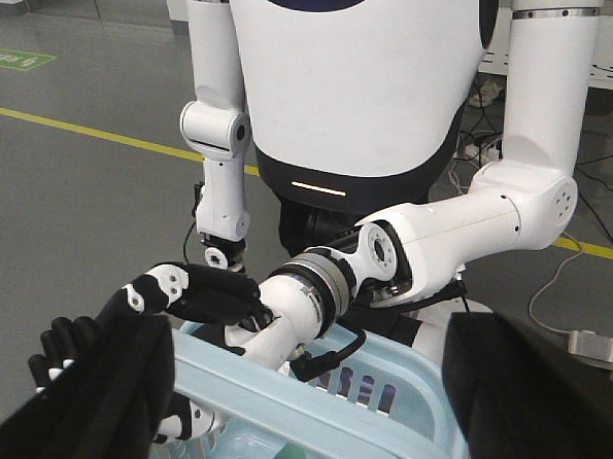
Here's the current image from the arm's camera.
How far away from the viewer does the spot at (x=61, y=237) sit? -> ~2.09 m.
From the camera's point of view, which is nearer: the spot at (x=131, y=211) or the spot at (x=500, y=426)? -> The spot at (x=500, y=426).
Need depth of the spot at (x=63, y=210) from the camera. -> ~2.26 m.
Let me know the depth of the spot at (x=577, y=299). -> ~1.59 m.
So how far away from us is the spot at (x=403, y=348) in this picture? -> ~0.50 m.
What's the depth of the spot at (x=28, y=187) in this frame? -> ~2.45 m.
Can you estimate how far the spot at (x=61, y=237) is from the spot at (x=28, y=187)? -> ~0.54 m.
